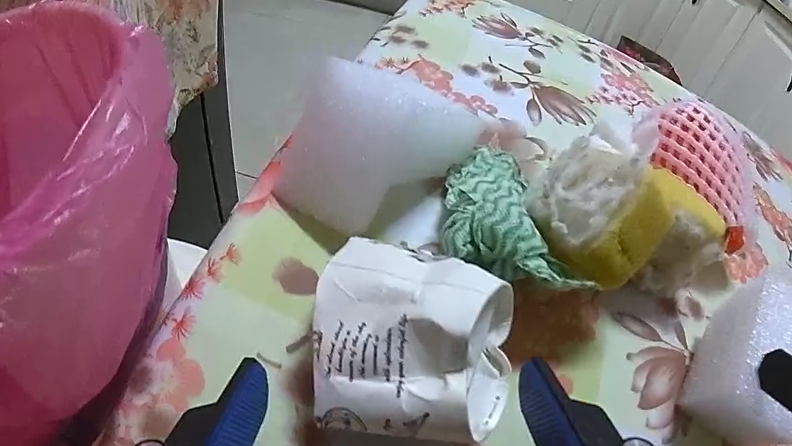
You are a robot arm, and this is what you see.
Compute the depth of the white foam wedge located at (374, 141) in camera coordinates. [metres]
0.173
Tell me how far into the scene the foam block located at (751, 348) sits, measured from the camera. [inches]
5.6
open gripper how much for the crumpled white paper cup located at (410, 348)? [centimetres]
6.0
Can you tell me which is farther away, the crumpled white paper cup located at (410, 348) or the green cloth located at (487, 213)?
green cloth
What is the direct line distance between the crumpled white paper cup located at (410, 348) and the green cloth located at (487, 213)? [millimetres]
76
